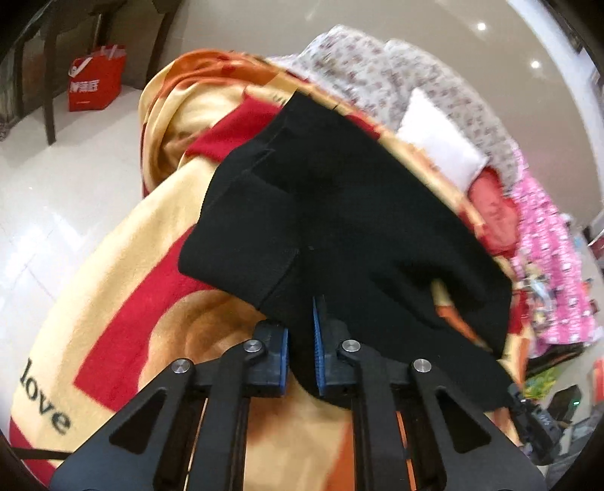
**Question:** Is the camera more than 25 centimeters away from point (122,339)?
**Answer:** No.

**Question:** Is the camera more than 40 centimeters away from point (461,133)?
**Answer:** Yes.

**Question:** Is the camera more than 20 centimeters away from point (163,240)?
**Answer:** No.

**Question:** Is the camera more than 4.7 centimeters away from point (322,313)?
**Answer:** Yes.

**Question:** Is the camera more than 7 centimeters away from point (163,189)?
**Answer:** Yes.

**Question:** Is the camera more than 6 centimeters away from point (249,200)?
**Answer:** Yes.

